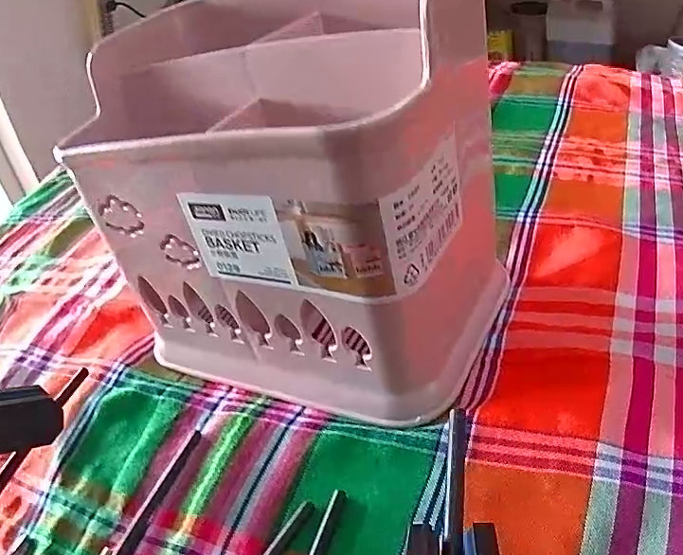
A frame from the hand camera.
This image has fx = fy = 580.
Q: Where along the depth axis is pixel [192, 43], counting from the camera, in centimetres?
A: 24.9 centimetres
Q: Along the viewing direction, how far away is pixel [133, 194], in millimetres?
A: 194 millimetres
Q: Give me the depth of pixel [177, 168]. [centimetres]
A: 17.3 centimetres
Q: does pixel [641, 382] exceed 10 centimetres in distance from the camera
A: yes
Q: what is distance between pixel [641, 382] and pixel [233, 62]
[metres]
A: 0.183 metres
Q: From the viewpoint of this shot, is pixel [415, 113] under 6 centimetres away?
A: no
